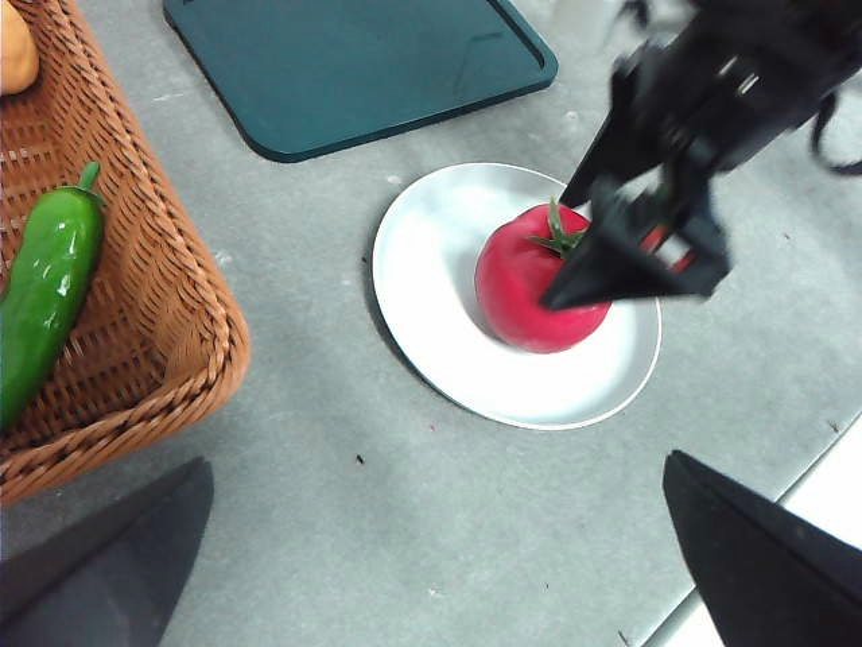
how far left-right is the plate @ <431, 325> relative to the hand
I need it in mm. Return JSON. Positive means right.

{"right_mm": -7}

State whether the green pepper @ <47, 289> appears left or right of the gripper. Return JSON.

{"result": "left"}

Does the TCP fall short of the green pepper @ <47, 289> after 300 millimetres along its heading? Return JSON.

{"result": false}

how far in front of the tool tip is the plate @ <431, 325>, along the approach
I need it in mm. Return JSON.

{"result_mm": 231}

